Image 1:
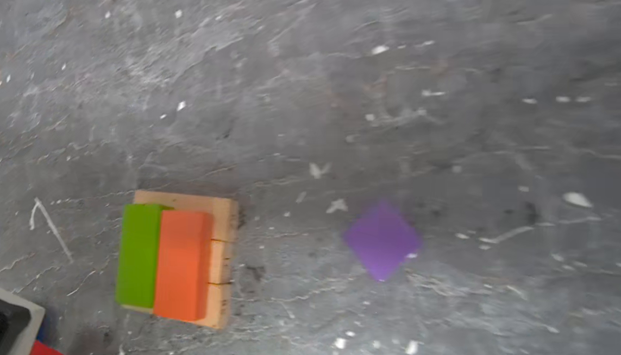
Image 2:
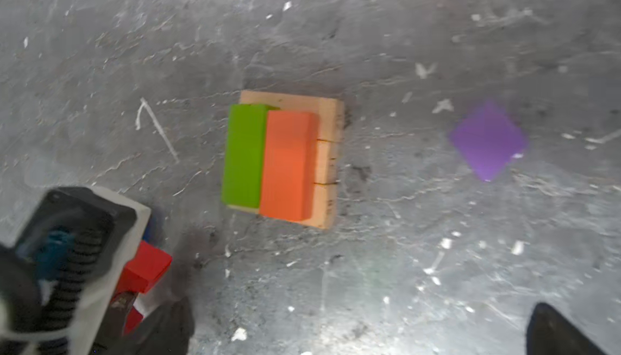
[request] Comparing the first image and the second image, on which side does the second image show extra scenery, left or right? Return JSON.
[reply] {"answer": "left"}
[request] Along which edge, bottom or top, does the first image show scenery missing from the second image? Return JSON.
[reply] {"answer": "top"}
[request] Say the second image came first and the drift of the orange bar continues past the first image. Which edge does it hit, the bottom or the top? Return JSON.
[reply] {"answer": "the bottom"}
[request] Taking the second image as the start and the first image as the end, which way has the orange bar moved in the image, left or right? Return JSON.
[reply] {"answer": "left"}
